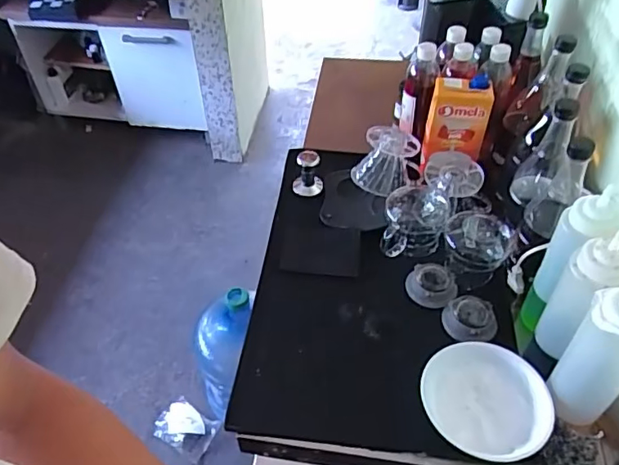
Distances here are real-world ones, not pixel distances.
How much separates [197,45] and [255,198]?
64.6 centimetres

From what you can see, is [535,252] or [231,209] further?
[231,209]

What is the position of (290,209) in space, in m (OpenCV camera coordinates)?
(-0.036, -0.044, 1.028)

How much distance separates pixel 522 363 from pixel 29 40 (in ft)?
8.450

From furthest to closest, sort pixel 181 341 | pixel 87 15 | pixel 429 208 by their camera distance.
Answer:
pixel 87 15, pixel 181 341, pixel 429 208

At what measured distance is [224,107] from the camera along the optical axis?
2237mm

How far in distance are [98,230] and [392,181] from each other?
5.367 ft

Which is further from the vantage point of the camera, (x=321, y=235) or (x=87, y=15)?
(x=87, y=15)

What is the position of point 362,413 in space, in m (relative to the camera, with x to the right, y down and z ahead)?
(0.073, 0.252, 0.750)

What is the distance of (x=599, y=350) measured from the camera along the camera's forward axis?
2.005 feet

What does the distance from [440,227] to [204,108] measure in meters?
1.646

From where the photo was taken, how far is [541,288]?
78.1cm

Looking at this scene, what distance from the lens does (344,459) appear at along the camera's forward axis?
28.18 inches

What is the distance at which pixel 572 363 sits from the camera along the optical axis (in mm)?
657

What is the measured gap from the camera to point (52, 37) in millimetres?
2418

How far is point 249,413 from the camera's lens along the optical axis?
0.746 meters

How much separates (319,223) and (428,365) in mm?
361

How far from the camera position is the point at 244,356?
82.1 cm

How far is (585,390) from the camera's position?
66.2 cm

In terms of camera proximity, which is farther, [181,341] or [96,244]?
[96,244]

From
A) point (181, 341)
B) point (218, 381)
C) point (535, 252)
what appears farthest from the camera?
point (181, 341)

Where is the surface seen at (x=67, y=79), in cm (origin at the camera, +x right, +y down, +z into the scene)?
(-118.5, -75.0, 258.4)

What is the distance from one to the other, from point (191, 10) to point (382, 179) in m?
1.343
